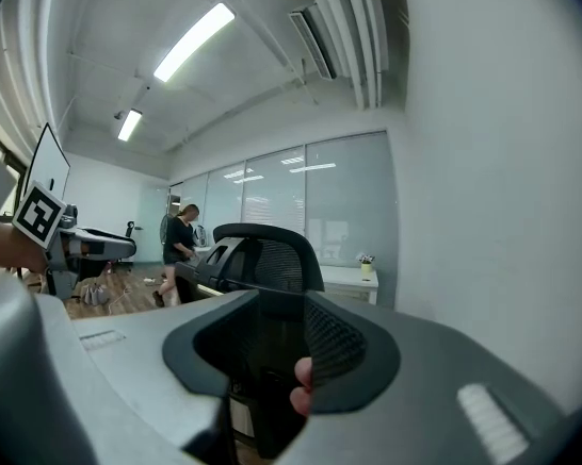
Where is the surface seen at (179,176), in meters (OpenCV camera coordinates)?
(-2.883, -1.413, 3.481)

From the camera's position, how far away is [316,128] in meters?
1.916

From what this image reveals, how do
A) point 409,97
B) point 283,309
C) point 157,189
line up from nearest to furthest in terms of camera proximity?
point 283,309, point 409,97, point 157,189

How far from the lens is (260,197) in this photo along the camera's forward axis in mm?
2308

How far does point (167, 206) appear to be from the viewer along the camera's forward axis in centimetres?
375.2

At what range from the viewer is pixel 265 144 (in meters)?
2.282

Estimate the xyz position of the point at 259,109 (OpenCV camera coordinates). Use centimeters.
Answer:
(-55.0, -220.7, 237.2)

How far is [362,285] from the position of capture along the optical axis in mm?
1149

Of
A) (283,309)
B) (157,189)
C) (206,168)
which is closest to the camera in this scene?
(283,309)

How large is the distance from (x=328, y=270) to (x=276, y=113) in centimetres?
247.7

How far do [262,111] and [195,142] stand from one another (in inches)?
82.78

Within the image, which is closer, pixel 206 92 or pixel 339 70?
pixel 339 70

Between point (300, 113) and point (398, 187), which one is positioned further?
point (300, 113)

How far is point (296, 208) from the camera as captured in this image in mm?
2043

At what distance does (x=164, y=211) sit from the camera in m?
3.730

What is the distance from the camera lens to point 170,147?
3.253 metres

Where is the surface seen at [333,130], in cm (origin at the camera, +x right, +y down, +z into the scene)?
(56.1, -131.0, 181.6)

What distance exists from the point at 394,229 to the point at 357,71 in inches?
65.47

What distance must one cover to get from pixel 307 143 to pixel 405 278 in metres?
1.997

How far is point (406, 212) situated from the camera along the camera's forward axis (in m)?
1.471

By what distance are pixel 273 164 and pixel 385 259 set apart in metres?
1.904

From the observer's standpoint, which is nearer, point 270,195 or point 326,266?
point 326,266

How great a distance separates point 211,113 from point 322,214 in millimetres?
2806
